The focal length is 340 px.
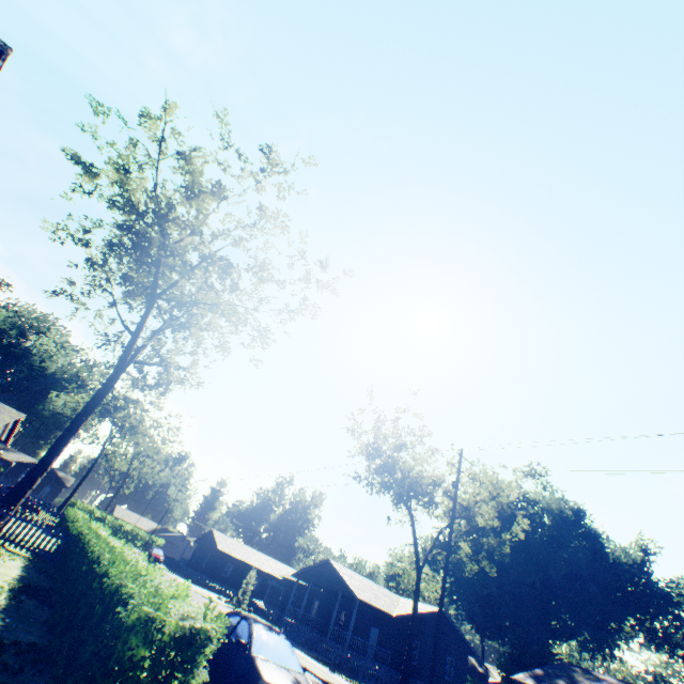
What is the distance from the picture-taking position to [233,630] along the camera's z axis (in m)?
9.19

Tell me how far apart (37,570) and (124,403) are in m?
49.5

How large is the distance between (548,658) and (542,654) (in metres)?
1.76

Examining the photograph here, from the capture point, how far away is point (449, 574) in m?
44.8

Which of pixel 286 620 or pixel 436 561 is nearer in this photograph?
pixel 286 620

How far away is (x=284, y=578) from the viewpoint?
45.8 meters

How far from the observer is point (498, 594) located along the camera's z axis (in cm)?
4181

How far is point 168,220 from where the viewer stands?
18.5 m

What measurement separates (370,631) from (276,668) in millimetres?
30955

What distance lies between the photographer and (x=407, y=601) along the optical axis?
35.1 m

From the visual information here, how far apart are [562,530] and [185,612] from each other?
5402 centimetres

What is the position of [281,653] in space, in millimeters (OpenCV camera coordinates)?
(-1526, 7871, 8641)

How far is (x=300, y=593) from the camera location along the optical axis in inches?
1641

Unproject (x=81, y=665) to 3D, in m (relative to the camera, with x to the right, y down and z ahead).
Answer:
(-3.83, 4.76, 5.04)

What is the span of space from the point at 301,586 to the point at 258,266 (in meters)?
40.6

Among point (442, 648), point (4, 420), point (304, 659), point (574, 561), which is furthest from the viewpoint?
point (574, 561)

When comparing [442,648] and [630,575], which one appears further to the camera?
[630,575]

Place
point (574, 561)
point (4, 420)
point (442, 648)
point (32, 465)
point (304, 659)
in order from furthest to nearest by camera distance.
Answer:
1. point (32, 465)
2. point (574, 561)
3. point (442, 648)
4. point (4, 420)
5. point (304, 659)

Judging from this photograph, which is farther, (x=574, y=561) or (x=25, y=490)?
(x=574, y=561)

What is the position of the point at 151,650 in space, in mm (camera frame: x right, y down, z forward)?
(-2902, 4691, 5203)

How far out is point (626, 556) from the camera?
137 feet

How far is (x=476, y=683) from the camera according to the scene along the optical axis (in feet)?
166

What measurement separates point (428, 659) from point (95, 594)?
118 feet
